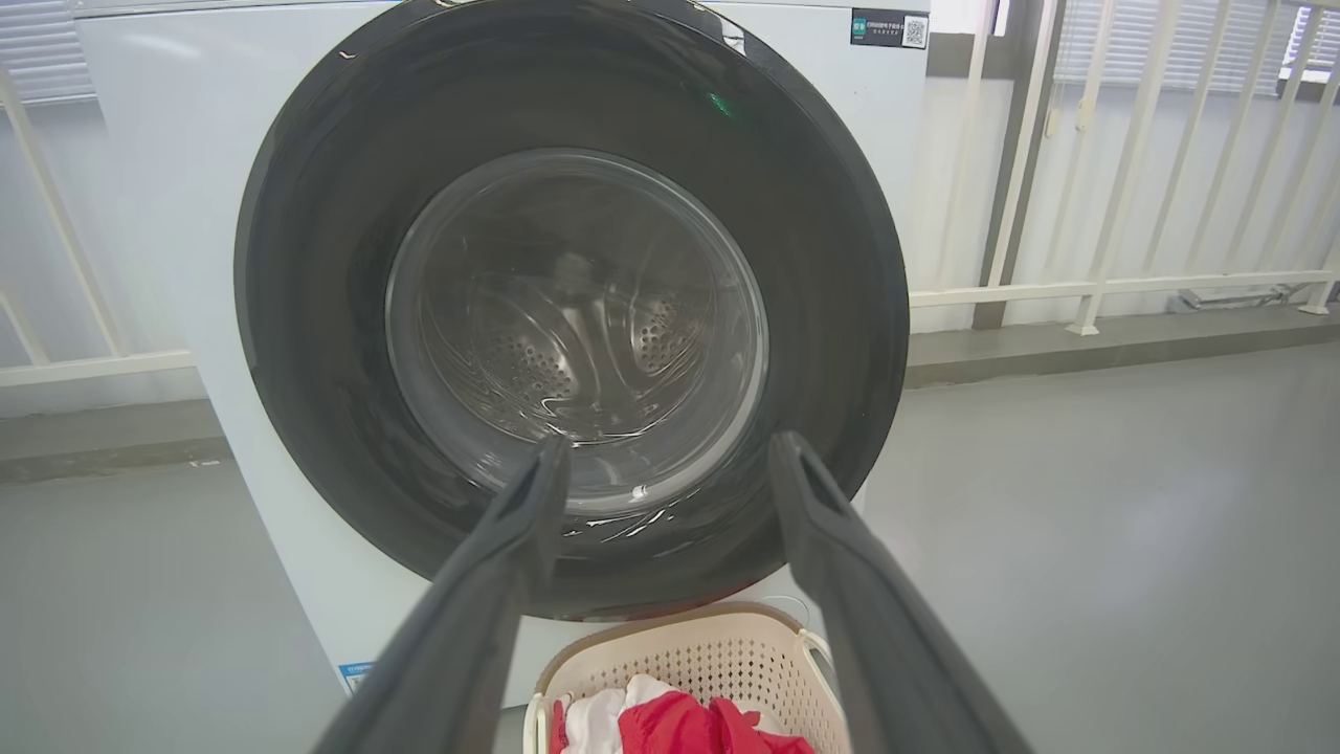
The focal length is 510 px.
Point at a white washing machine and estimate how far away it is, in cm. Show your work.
Position in the image: (518, 226)
Opposite edges: (194, 352), (905, 352)
Apparent span = 905 − 194 = 711 px
Physical span ≈ 54.4 cm
Depth = focal length × physical span / apparent span = 510 × 54.4 / 711 = 39.0 cm
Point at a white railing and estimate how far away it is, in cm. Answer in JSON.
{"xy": [123, 362], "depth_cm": 115.6}
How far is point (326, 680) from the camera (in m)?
0.67
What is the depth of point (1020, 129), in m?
1.43
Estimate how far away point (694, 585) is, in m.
0.48
